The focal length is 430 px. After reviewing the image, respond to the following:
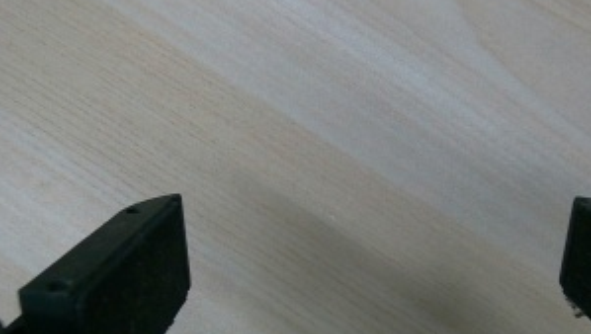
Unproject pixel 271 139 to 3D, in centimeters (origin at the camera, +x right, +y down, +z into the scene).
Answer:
(-0.7, -0.8, 13.5)

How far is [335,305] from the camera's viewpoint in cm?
12.5

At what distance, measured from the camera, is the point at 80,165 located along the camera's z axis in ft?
0.457

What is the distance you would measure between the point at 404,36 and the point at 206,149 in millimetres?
72

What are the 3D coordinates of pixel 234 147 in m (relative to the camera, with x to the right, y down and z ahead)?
(-0.018, -0.006, 0.135)

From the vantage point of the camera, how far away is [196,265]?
131mm

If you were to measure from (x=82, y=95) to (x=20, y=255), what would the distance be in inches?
2.06

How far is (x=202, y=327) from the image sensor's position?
12.8 cm

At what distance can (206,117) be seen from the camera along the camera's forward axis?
0.138m

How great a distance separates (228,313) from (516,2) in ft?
0.435

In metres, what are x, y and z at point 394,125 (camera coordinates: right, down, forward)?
(0.031, -0.013, 0.132)

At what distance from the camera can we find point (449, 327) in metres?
0.120

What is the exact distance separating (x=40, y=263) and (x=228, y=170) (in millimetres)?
63

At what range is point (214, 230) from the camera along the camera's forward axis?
0.433 feet

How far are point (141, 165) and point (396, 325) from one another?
0.091m

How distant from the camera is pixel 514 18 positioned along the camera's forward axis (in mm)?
133

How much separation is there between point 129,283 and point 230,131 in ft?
0.237

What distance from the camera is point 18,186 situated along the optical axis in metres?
0.140
